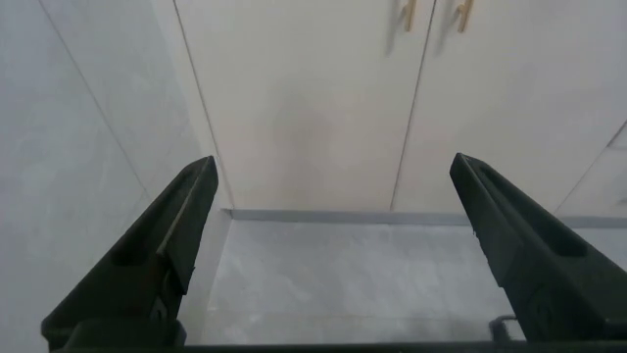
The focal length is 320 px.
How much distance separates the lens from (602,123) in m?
0.609

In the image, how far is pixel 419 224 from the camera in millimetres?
910

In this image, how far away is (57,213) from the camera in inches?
14.09

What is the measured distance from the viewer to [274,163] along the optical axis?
701mm

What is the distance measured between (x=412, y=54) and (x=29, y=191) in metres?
0.547

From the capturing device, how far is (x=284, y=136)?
650mm

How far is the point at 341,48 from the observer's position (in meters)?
0.525

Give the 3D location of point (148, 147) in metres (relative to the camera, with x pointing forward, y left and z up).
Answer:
(0.520, 0.260, 0.055)

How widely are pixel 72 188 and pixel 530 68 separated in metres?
0.709

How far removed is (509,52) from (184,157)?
1.988ft

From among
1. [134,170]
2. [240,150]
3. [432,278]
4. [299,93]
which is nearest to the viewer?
[134,170]

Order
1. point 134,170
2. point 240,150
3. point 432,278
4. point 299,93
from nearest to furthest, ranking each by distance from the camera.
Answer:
point 134,170
point 299,93
point 240,150
point 432,278

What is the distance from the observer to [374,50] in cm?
52.4

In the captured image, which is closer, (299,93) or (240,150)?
(299,93)

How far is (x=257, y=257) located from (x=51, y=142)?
0.572 metres

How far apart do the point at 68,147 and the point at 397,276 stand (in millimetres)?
717

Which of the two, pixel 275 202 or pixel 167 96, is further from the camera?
pixel 275 202

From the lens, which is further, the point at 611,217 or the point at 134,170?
the point at 611,217

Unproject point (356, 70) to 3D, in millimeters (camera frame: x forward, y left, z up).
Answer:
(549, -82, 191)

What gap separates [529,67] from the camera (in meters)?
0.536

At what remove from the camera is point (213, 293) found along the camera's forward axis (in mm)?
780

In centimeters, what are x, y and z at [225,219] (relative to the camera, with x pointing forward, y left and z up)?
(87.2, 22.4, -10.3)

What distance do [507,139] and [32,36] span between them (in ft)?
2.489
